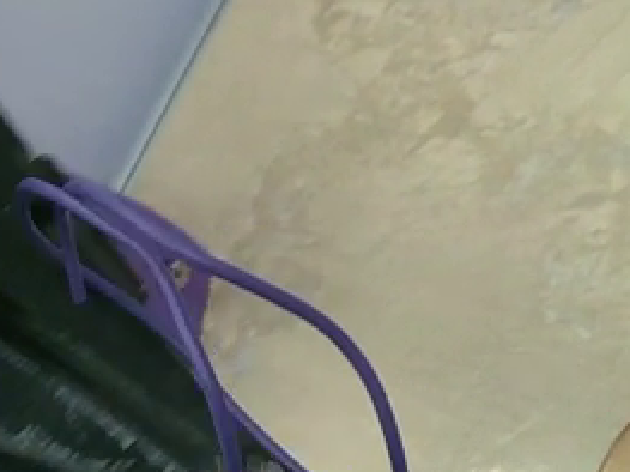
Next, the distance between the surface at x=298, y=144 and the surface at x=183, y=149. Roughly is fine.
approximately 92 millimetres
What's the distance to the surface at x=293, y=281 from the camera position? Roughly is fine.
approximately 535 millimetres
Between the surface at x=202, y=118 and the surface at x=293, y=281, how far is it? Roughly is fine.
approximately 162 millimetres
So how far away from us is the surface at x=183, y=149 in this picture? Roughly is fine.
approximately 635 millimetres
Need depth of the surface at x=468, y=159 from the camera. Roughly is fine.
approximately 517 millimetres
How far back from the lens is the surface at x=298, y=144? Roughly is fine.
approximately 585 millimetres
